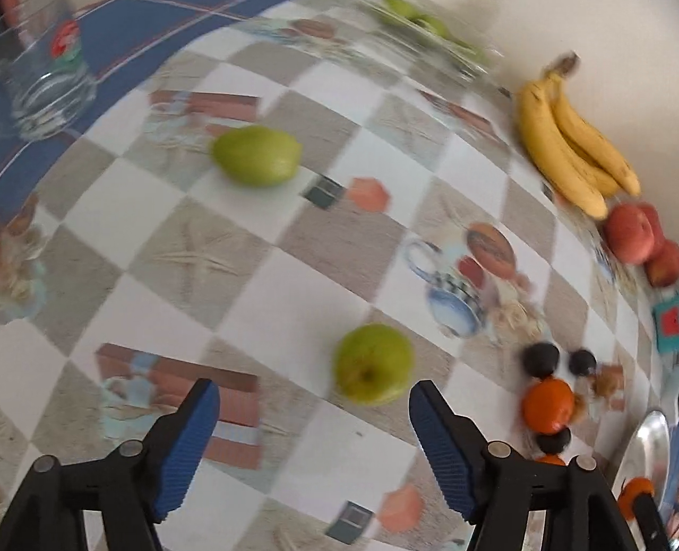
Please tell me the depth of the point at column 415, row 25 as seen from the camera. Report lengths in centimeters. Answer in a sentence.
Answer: Looking through the camera, the point at column 415, row 25 is about 24.4 cm away.
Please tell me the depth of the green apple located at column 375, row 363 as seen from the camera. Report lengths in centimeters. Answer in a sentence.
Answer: Looking through the camera, the green apple located at column 375, row 363 is about 15.3 cm away.
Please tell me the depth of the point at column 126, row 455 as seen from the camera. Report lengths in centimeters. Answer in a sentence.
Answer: Looking through the camera, the point at column 126, row 455 is about 6.0 cm away.
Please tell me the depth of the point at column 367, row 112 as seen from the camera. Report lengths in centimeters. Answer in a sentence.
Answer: Looking through the camera, the point at column 367, row 112 is about 24.3 cm away.
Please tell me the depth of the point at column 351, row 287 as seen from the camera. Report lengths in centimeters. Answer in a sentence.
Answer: Looking through the camera, the point at column 351, row 287 is about 19.2 cm away.
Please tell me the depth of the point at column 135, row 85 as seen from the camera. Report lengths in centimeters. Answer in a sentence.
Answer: Looking through the camera, the point at column 135, row 85 is about 20.4 cm away.
